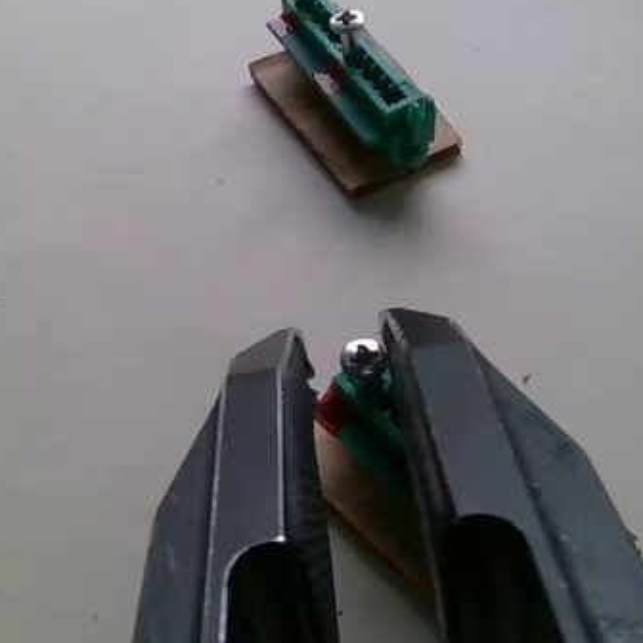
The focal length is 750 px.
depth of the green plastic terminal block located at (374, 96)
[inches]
Roughly 5.2 in.
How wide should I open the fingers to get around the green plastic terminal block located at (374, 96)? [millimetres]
Around 13 mm across.
